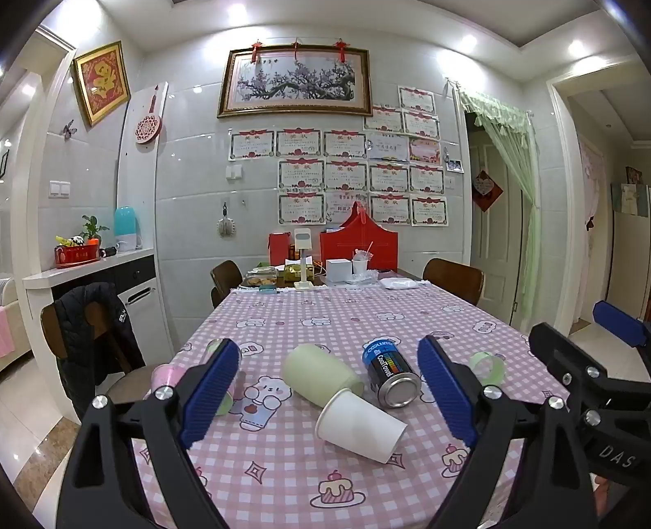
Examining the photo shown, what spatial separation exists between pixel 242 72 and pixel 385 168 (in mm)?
1162

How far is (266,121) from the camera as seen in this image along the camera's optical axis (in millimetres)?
1347

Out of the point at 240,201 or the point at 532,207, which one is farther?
the point at 532,207

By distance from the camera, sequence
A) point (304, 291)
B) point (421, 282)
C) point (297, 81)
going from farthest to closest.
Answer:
point (297, 81)
point (421, 282)
point (304, 291)

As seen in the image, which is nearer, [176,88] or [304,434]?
[304,434]

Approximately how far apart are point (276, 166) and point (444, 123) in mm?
1215

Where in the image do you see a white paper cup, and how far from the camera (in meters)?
(360, 426), 0.232 meters

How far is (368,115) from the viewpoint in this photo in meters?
1.390

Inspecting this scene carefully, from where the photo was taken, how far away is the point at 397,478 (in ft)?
0.633

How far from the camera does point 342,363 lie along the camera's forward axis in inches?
13.32

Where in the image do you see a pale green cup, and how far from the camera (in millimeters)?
(320,374), 317 millimeters

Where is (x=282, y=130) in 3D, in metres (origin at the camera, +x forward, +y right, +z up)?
(1.371, -0.260, 0.813)

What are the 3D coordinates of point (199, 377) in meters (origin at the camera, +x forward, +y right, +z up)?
(0.078, -0.047, -0.041)

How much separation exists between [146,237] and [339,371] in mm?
1594

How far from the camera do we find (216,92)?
1.268m

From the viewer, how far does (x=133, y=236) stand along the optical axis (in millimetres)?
1249

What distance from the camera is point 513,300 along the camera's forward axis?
1.950 m

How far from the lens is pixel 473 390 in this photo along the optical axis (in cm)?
7.1

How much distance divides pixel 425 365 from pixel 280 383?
1.136ft

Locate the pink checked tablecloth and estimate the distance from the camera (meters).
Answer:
(283,481), 0.194 meters
